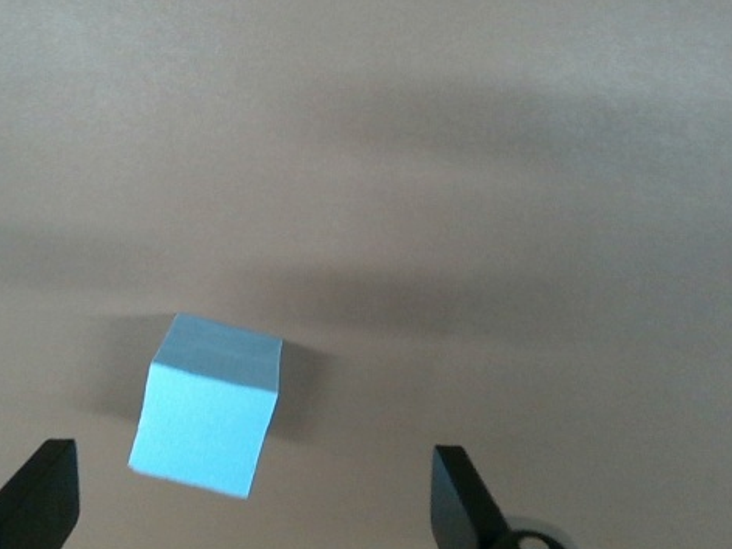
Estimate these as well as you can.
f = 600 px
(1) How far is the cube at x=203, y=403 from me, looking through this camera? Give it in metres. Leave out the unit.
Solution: 0.274
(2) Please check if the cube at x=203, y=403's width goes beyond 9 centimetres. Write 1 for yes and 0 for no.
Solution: 0
